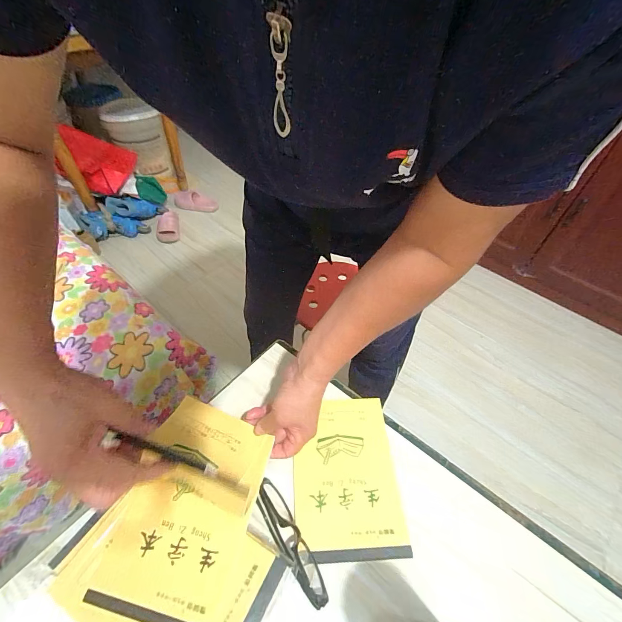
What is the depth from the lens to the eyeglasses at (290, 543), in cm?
35.0
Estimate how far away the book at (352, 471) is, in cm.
41.2
